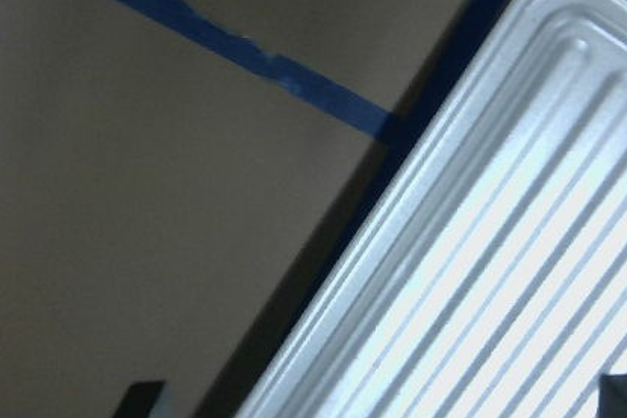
Identify whether the ribbed metal tray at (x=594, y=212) is left or right of the gripper in the image. -> Right
How far ahead of your fingertips is the ribbed metal tray, counting only the way the gripper faces? Report lengths in centimetres. -> 8.1 centimeters
